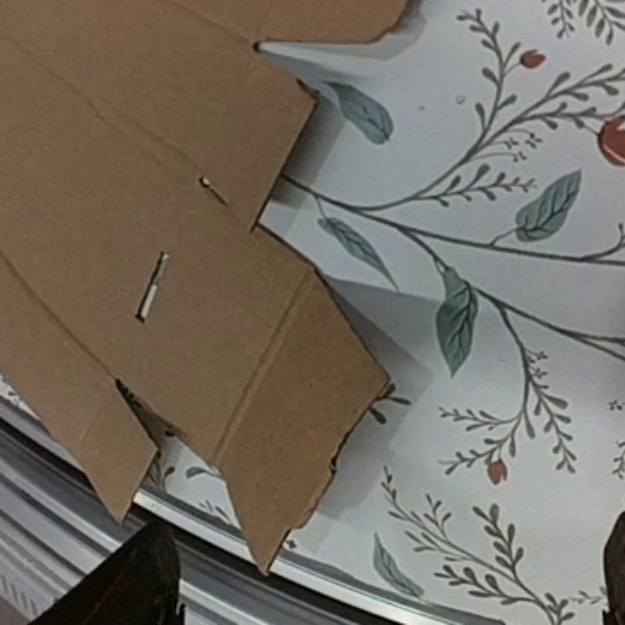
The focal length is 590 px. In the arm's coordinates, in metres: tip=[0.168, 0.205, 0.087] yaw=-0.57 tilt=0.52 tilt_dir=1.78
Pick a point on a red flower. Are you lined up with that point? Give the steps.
Red flower: pixel (619, 144)
Spot straight below the gripper: (486, 414)
Error right in the image ~ 0.037 m
Error up in the image ~ 0.076 m
Image right, in the arm's axes = (cos(yaw), sin(yaw)) = (cos(-0.57), sin(-0.57)) = (0.842, -0.540)
Image up, in the arm's axes = (-sin(yaw), cos(yaw)) = (0.540, 0.842)
Move = error right * image right + error up * image up = 0.037 * (0.842, -0.540) + 0.076 * (0.540, 0.842) = (0.072, 0.044) m
New position = tip + move = (0.168, 0.205) + (0.072, 0.044) = (0.240, 0.249) m
Length of the move = sqrt(0.072**2 + 0.044**2) = 0.084 m
Lined up (within 0.02 m)? 0.084 >= 0.02, so no
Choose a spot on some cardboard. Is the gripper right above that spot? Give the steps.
Cardboard: pixel (98, 113)
Spot straight below the gripper: (486, 414)
Error right in the image ~ -0.148 m
Error up in the image ~ 0.101 m
Image right, in the arm's axes = (cos(yaw), sin(yaw)) = (cos(-0.57), sin(-0.57)) = (0.842, -0.540)
Image up, in the arm's axes = (-sin(yaw), cos(yaw)) = (0.540, 0.842)
Move = error right * image right + error up * image up = -0.148 * (0.842, -0.540) + 0.101 * (0.540, 0.842) = (-0.070, 0.165) m
New position = tip + move = (0.168, 0.205) + (-0.070, 0.165) = (0.098, 0.370) m
Length of the move = sqrt((-0.070)**2 + 0.165**2) = 0.179 m
Lined up (within 0.02 m)? 0.179 >= 0.02, so no
